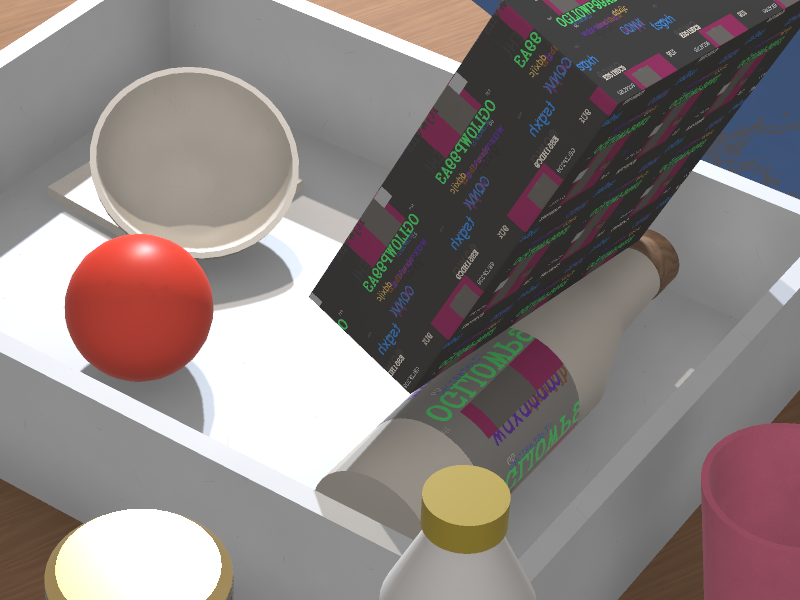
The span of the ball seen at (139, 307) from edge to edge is 7 cm.
